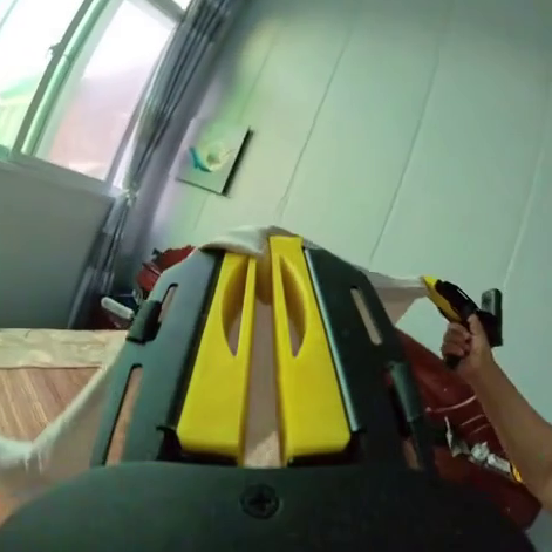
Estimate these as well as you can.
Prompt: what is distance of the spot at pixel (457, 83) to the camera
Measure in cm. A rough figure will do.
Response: 130cm.

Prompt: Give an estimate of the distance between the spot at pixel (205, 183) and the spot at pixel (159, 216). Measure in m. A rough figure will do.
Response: 0.49m.

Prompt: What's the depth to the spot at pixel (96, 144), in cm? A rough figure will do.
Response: 197cm.

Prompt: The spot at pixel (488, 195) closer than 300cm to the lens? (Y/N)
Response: Y.

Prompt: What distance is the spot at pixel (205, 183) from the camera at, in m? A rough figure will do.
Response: 2.10m.

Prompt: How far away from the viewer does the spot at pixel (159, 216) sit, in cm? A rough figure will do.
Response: 233cm.

